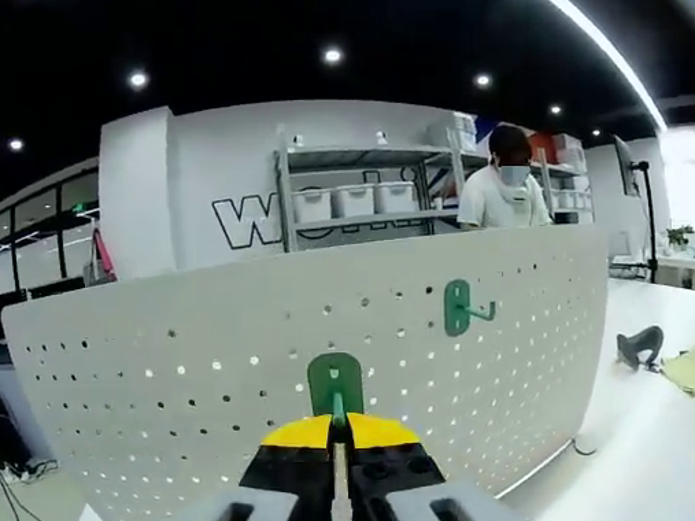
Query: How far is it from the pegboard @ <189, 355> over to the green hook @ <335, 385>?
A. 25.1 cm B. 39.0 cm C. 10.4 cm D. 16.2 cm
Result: C
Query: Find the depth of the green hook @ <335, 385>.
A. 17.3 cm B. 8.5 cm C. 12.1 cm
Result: C
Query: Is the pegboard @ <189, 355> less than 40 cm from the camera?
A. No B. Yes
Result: B
